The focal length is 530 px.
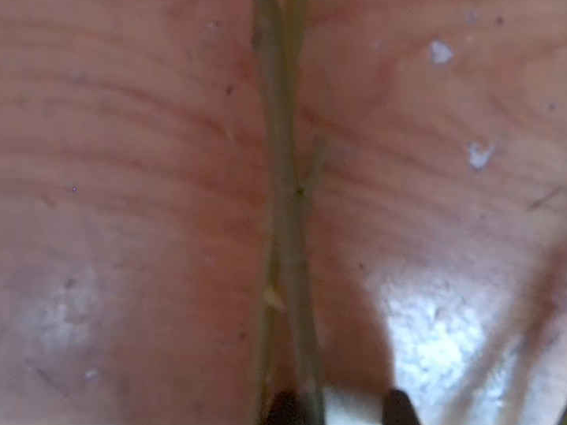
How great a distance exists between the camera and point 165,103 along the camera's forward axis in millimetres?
82

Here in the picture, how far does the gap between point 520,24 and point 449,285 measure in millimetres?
44

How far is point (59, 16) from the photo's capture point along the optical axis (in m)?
0.077

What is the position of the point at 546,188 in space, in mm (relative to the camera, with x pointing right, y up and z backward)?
(45, 4, -88)

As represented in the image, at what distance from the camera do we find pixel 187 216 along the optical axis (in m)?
0.089

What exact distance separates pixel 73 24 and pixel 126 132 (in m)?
0.016

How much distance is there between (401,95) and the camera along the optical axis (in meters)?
0.081

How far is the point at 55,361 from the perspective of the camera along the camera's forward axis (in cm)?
9.9

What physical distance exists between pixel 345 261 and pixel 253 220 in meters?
0.017

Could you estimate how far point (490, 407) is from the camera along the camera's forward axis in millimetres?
105

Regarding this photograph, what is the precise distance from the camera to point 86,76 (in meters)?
0.080

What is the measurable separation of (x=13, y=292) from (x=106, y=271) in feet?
0.049

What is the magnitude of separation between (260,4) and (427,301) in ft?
0.184

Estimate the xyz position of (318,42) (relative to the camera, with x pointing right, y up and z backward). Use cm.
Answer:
(0.6, 2.4, -7.8)

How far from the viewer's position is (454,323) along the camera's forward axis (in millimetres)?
98

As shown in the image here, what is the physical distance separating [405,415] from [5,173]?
71 mm

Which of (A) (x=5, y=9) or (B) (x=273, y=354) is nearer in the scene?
(A) (x=5, y=9)

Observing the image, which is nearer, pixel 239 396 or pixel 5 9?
pixel 5 9

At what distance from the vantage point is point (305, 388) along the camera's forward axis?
98 millimetres

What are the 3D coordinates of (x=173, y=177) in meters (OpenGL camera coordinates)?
(-0.017, 0.006, -0.086)

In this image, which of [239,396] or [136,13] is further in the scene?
[239,396]
